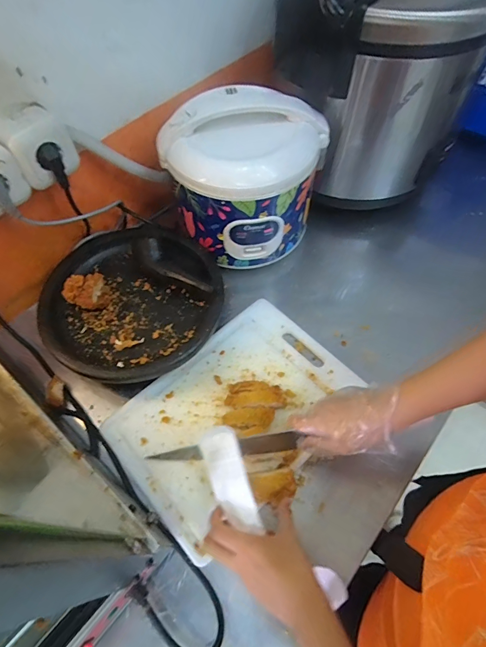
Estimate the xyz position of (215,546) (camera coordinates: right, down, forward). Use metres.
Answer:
(-0.030, 0.247, 0.411)

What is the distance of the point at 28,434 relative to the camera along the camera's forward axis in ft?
1.314

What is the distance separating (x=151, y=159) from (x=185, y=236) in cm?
14.5

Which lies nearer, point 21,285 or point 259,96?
point 259,96

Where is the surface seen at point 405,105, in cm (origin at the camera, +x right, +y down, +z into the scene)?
(26.0, -34.9, 59.4)

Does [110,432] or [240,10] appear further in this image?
[240,10]

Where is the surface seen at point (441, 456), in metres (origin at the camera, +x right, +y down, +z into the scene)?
(0.711, 0.475, 1.330)

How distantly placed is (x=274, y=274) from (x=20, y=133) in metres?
0.444

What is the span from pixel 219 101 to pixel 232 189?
15.6cm

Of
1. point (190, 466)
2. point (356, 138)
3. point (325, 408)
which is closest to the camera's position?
point (325, 408)

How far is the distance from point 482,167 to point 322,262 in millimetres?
451

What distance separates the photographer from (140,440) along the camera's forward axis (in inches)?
21.33

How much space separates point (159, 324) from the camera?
0.605 meters

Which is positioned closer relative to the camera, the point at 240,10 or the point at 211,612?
the point at 211,612

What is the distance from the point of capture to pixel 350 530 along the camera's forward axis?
1.572ft

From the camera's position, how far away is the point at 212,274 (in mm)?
635

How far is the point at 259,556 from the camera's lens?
0.396m

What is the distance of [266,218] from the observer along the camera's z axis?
23.22 inches

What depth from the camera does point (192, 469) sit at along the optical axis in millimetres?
519

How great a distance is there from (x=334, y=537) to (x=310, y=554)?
0.124 ft

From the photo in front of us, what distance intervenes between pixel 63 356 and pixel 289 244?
425mm

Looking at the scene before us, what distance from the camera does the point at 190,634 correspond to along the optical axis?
442 mm

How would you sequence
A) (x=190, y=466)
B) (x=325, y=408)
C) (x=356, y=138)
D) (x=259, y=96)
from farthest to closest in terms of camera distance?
(x=356, y=138) > (x=259, y=96) > (x=190, y=466) > (x=325, y=408)
